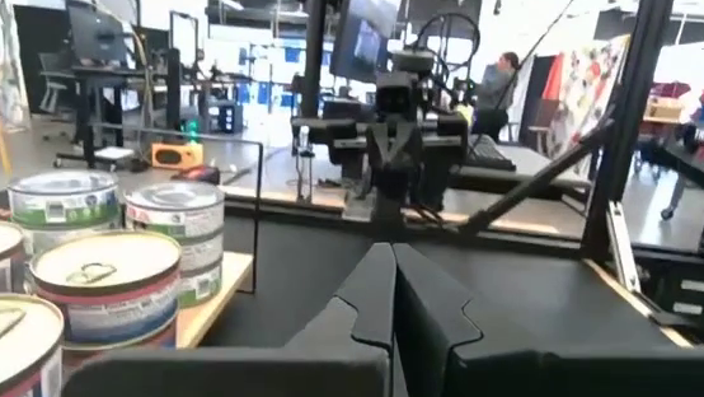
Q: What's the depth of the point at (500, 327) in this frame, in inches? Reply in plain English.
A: In this image, the depth of the point at (500, 327) is roughly 2.5 inches.
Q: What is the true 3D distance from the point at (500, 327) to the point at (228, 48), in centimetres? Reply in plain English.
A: Taking depth into account, the point at (500, 327) and the point at (228, 48) are 546.0 centimetres apart.
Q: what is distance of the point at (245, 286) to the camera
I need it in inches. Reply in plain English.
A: From the viewpoint of this photo, the point at (245, 286) is 19.7 inches away.
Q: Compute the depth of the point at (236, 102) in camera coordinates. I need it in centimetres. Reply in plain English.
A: Relative to the camera, the point at (236, 102) sits at a depth of 501.8 centimetres.
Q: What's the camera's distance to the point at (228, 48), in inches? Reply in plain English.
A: The point at (228, 48) appears at a camera distance of 195.7 inches.
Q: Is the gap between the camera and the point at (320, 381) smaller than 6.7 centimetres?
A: yes
